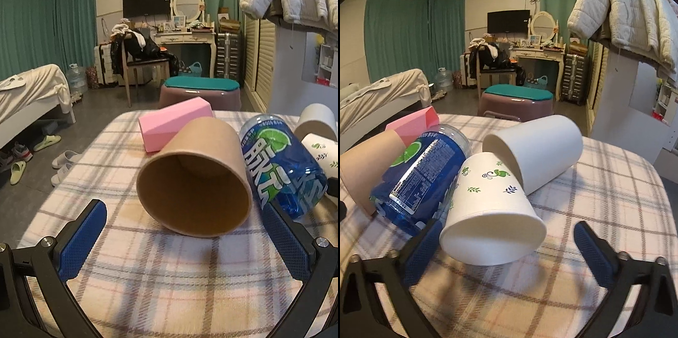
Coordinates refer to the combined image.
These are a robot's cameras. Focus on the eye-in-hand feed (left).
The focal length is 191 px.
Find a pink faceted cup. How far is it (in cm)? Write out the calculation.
Position in the image: (174, 123)
Edge pixels: (143, 137), (207, 101)
Span in the image = √((207 − 143)² + (137 − 101)²) = 73 px
Physical span ≈ 9.9 cm
Depth = focal length × physical span ÷ span in the image = 191 × 9.9 ÷ 73 = 25.9 cm
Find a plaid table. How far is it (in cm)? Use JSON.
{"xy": [191, 282], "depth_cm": 12.0}
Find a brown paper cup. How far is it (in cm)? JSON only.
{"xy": [196, 180], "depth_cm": 20.8}
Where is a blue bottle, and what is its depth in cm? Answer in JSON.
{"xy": [282, 165], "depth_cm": 14.3}
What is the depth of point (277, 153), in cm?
15.4
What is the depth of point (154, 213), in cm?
15.6
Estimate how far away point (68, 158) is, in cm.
105.2
